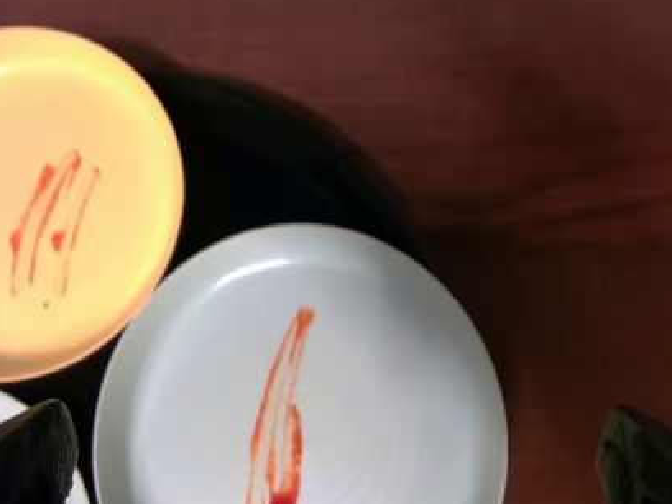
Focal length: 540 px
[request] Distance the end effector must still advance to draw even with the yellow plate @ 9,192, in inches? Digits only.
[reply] 8.1
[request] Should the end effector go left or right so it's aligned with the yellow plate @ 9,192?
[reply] left
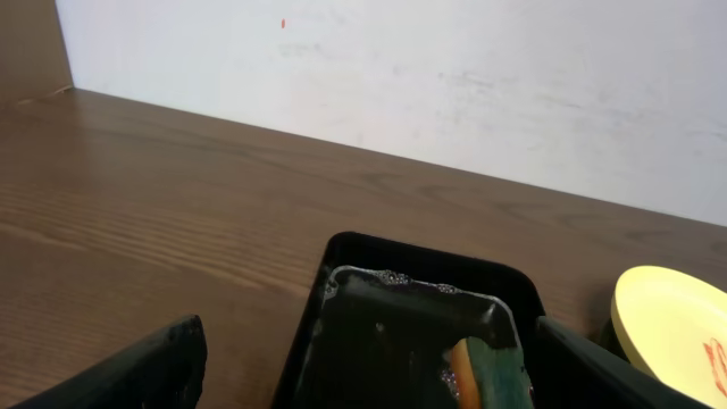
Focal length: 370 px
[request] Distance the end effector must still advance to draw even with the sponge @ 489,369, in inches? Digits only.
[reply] 4.2
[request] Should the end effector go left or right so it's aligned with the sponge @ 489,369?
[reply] right
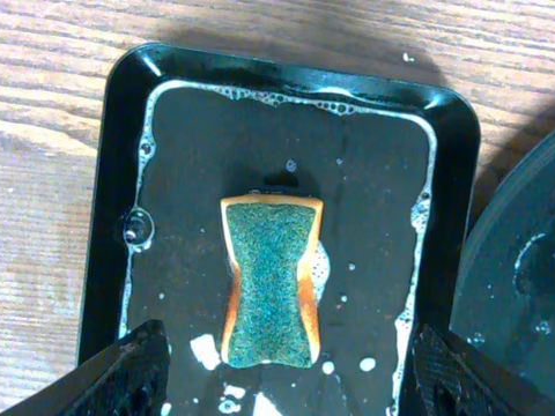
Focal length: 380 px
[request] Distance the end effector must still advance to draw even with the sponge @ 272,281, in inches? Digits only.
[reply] 3.4
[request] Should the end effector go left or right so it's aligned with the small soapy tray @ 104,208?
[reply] left
